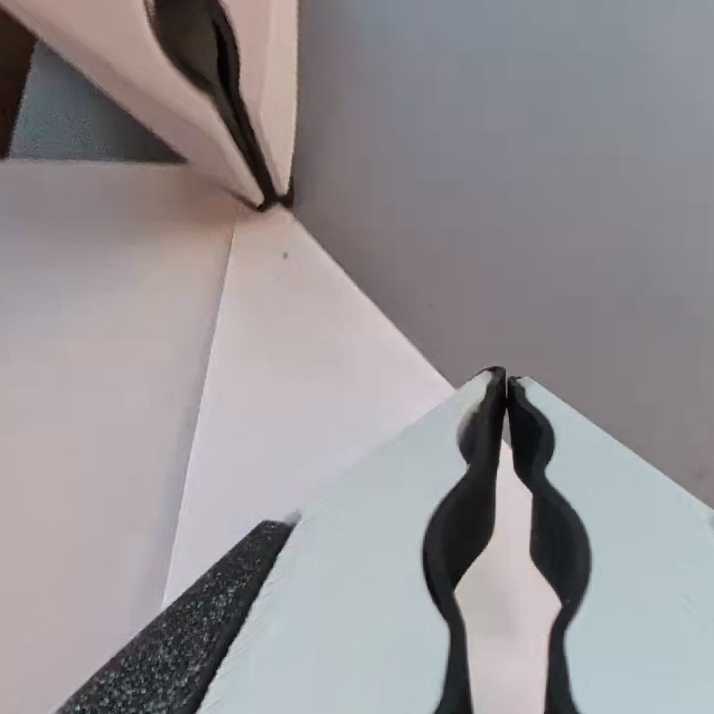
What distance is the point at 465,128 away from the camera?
19.4cm

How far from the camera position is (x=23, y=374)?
0.193m

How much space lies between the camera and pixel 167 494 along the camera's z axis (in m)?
0.181

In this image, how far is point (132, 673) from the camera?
7.8 cm

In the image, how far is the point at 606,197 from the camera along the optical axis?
18.4 cm
